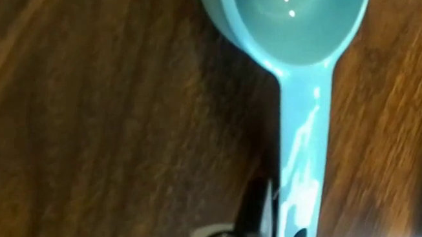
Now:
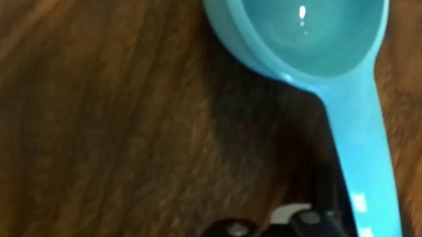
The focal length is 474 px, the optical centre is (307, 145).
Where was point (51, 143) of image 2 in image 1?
[56, 135]
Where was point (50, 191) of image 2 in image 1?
[60, 177]
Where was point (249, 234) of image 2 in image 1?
on the gripper
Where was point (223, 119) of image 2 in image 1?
[207, 94]
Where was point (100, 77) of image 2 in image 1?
[94, 68]
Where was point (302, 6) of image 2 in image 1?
out of view
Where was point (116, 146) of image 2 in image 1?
[114, 130]
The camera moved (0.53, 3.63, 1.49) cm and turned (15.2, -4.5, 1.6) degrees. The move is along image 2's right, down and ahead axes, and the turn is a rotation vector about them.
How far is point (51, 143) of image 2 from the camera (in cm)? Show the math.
In image 1: (56, 135)
Lens distortion: small
Corrected for the turn = (56, 135) rotated by (-15.2, 4.5, -1.6) degrees = (97, 268)
Shift in y = 268 - 143 = 125 px
Pixels from centre = 268 - 145 = 123 px
Depth = (focal length × move down - pixels from centre × move ahead) / shift = (474 × 3.63 - 123 × 1.49) / 125 = (1720.62 - 183.27) / 125 = 1537.35 / 125 = 12.3 cm
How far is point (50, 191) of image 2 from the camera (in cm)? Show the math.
In image 1: (60, 177)
Lens distortion: small
Corrected for the turn = (60, 177) rotated by (-15.2, 4.5, -1.6) degrees = (96, 312)
Shift in y = 312 - 191 = 121 px
Pixels from centre = 312 - 145 = 167 px
Depth = (focal length × move down - pixels from centre × move ahead) / shift = (474 × 3.63 - 167 × 1.49) / 121 = (1720.62 - 248.83) / 121 = 1471.79 / 121 = 12.2 cm
